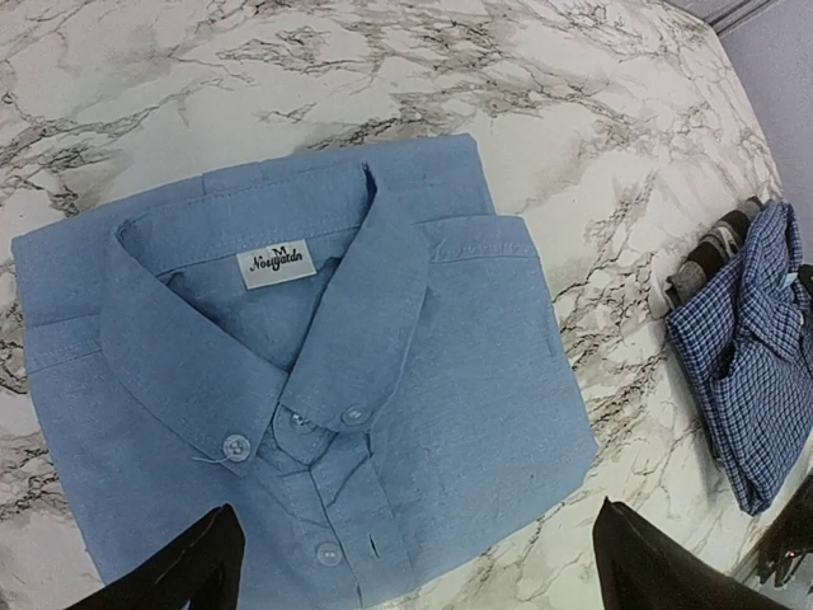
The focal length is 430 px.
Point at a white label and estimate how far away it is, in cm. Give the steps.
Position in the image: (277, 263)
Endpoints: (241, 272), (311, 255)
Size in pixels = sqrt((311 - 241)^2 + (272 - 255)^2) = 72 px
Physical size: about 3.2 cm
Depth = focal length * physical size / size in pixels = 430 * 3.2 / 72 = 19.1 cm
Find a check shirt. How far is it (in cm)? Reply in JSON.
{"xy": [743, 333], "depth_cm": 26.5}
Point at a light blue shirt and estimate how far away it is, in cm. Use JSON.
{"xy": [379, 406], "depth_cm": 17.2}
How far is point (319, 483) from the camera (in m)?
0.178
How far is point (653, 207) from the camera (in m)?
0.321
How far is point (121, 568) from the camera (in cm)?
14.7
